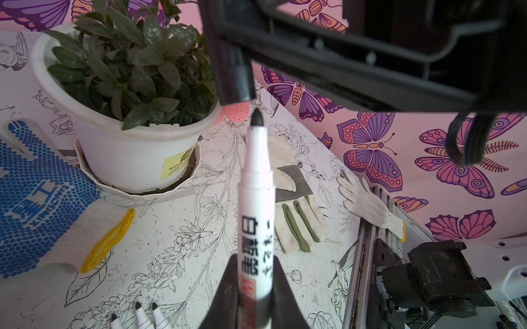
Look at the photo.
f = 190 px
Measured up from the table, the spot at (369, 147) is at 7.2 cm.
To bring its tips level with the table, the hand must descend 18.3 cm.
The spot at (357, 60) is 26.9 cm above the table.
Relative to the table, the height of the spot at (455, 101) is 27.6 cm.
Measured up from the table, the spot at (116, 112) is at 14.7 cm.
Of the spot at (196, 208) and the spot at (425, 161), the spot at (425, 161) is higher.
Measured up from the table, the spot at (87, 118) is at 14.1 cm.
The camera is 27.7 cm above the table.
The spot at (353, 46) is 27.1 cm above the table.
